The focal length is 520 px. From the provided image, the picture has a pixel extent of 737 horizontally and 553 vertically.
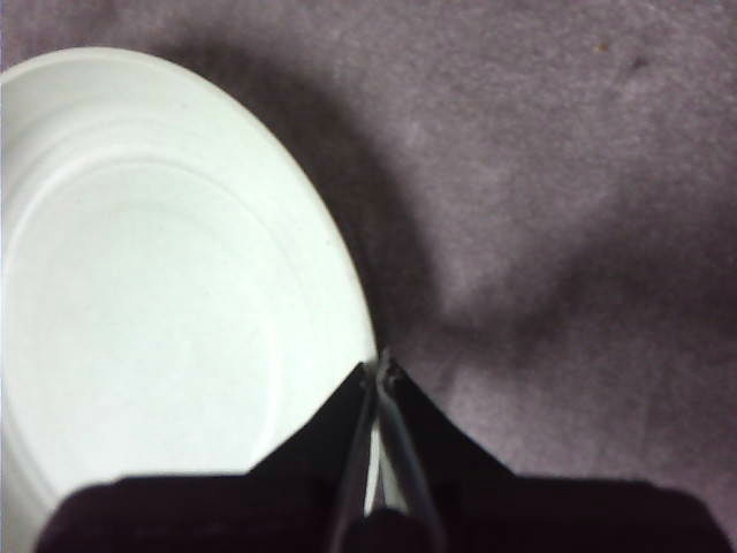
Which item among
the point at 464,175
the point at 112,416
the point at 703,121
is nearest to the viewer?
the point at 703,121

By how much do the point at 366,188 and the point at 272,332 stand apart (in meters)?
0.05

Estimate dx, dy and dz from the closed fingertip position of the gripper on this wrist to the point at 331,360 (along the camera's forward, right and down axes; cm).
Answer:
(1.5, -1.3, -0.1)

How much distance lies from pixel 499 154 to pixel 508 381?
0.192 feet

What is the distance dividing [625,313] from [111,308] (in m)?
0.16

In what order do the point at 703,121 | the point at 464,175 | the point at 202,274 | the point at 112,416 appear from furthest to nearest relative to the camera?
the point at 112,416, the point at 202,274, the point at 464,175, the point at 703,121

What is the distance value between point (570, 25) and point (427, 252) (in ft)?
0.21

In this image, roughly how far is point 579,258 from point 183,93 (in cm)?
12.0

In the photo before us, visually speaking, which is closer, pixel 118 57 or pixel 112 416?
pixel 118 57

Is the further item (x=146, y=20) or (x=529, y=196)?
(x=146, y=20)

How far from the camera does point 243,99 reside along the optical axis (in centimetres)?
16.4

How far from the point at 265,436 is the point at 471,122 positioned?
0.11 meters

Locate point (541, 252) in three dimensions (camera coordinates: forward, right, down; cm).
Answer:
(12.9, 4.1, -0.5)

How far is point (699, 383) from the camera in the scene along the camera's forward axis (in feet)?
0.38

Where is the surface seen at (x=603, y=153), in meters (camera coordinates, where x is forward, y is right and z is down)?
(0.121, 0.053, -0.028)

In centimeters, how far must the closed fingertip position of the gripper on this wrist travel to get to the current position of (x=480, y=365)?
2.8

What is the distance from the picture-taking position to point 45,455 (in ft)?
0.66

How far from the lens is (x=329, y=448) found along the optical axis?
8.8 centimetres

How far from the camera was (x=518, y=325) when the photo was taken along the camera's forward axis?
133mm

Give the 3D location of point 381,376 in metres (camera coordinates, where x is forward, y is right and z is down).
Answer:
(0.120, 0.001, 0.024)

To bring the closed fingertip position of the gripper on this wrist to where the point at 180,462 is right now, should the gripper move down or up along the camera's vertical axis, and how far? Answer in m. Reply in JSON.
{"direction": "down", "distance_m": 0.039}

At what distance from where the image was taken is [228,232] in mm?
161

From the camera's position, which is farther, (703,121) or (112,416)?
(112,416)

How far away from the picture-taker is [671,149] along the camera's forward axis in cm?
11.5

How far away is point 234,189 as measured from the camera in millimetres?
157

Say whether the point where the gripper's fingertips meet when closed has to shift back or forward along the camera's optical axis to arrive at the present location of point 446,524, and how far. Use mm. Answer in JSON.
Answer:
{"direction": "back", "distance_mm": 66}

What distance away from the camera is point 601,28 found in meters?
0.12
